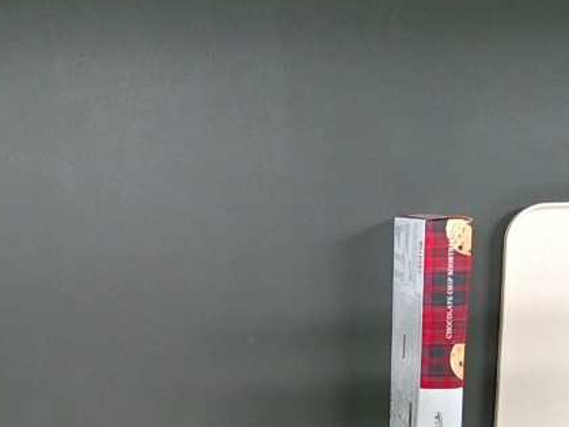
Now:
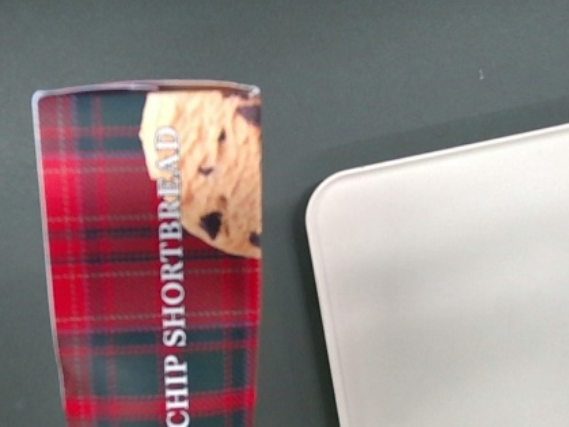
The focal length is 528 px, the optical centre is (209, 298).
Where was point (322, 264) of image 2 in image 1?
[510, 270]
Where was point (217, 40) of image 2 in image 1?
[468, 93]
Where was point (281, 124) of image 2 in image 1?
[502, 161]
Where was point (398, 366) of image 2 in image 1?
[552, 359]
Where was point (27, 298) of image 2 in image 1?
[285, 257]
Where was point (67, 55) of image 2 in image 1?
[357, 85]
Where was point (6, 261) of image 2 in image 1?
[276, 227]
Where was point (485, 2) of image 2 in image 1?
out of view
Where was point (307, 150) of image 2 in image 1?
[517, 184]
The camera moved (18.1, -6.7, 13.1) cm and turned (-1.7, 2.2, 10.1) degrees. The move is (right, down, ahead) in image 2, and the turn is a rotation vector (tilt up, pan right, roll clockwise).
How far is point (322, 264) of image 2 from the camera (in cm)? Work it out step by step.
Same point in image 1: (510, 270)
Lens distortion: small
Without the rotation = (510, 270) rotated by (1.7, -2.2, -10.1) degrees = (474, 205)
Disparity in x = 474 - 322 = 152 px
Pixels from centre = 474 - 209 = 265 px
Depth = (focal length × move right - pixels from centre × move ahead) / disparity = (528 × 18.1 - 265 × 13.1) / 152 = (9556.8 - 3471.5) / 152 = 6085.3 / 152 = 40.0 cm
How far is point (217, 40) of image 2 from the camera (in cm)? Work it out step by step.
Same point in image 1: (468, 93)
Lens distortion: small
Without the rotation = (468, 93) rotated by (1.7, -2.2, -10.1) degrees = (406, 38)
Disparity in x = 406 - 217 = 189 px
Pixels from centre = 406 - 209 = 197 px
Depth = (focal length × move right - pixels from centre × move ahead) / disparity = (528 × 18.1 - 197 × 13.1) / 189 = (9556.8 - 2580.7) / 189 = 6976.1 / 189 = 36.9 cm
